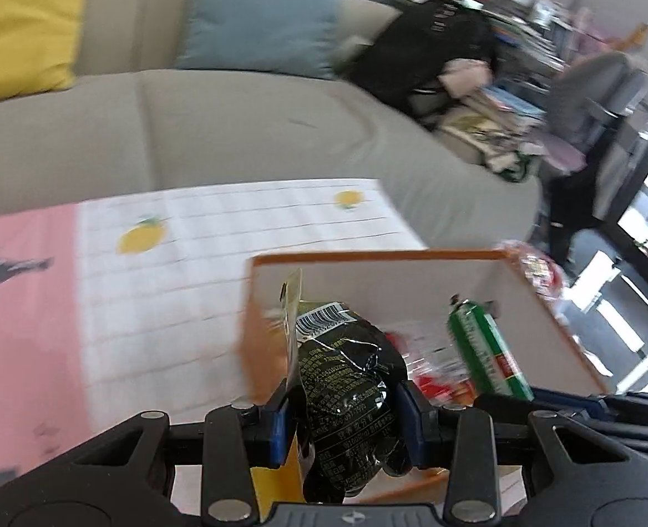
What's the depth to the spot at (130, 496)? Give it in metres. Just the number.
0.058

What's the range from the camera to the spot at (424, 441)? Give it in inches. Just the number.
3.8

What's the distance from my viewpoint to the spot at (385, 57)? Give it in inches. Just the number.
42.5

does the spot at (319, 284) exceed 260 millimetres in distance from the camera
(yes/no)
yes

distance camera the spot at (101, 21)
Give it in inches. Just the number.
35.0

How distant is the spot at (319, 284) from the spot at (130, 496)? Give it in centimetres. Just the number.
32.4

